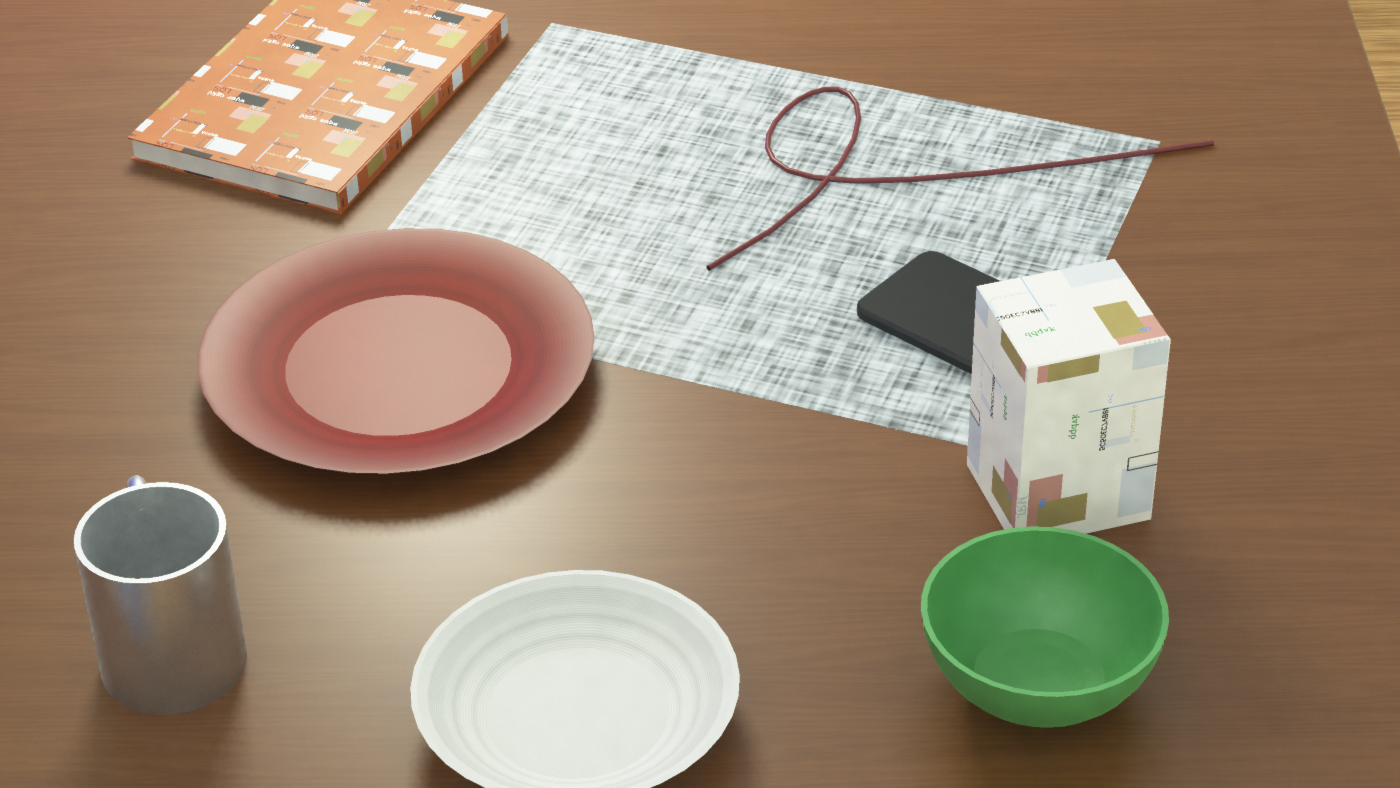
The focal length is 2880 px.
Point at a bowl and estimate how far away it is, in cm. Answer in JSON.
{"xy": [1043, 624], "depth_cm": 144.0}
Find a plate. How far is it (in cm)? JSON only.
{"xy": [575, 683], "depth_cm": 141.8}
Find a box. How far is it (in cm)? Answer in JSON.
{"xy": [1067, 399], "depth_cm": 143.8}
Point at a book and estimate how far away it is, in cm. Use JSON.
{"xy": [319, 95], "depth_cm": 180.8}
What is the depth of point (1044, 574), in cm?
144.0
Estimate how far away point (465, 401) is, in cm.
158.9
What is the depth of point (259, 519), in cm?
152.2
